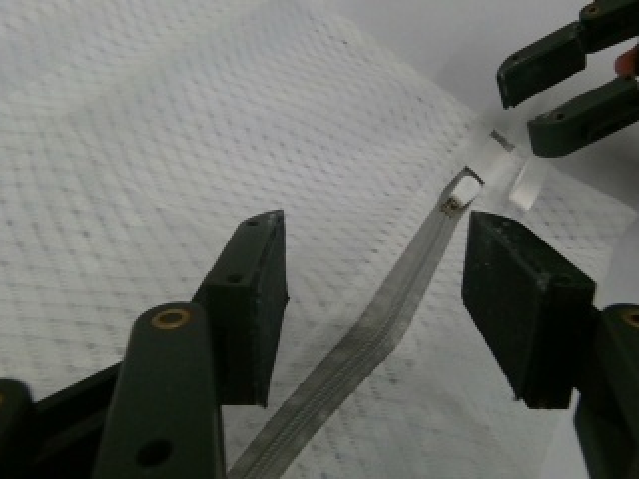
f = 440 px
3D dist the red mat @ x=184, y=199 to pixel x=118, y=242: no red mat in view
grey zipper position in the image: x=380, y=318
